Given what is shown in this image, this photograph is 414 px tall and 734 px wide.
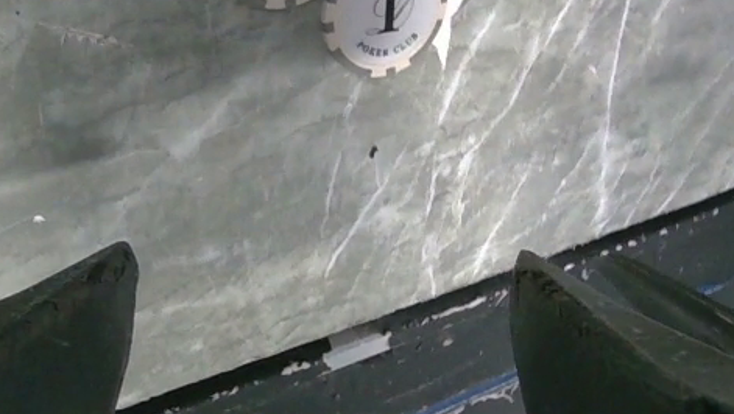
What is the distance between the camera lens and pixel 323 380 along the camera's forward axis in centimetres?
26.7

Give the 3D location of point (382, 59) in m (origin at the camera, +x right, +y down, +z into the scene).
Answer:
(0.005, -0.043, 0.196)

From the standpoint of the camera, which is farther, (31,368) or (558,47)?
(558,47)

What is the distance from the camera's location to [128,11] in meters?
0.156

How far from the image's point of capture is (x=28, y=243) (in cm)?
17.5

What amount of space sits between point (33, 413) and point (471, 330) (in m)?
0.226

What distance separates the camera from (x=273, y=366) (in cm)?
25.3

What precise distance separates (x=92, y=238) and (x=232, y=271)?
47mm

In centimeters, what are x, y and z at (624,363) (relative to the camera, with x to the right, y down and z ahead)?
(3.3, 2.0, 8.8)

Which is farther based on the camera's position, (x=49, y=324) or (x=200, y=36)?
(x=200, y=36)

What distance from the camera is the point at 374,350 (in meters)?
0.274

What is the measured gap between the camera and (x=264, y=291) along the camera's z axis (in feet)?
0.744

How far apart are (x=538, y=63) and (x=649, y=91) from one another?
6.9 centimetres

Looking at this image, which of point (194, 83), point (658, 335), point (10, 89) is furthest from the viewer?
point (194, 83)

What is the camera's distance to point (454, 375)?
315 millimetres

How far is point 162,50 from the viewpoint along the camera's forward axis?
16.5 cm

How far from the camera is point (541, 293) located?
126mm

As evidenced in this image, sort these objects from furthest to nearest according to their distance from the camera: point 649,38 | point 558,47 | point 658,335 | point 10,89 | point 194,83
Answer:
point 649,38 → point 558,47 → point 194,83 → point 10,89 → point 658,335

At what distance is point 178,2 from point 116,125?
0.116ft

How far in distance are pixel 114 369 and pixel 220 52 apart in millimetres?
84

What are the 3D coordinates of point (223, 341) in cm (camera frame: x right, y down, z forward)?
(-4.9, 4.6, 23.0)

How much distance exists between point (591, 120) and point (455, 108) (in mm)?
72

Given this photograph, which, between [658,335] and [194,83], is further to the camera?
[194,83]
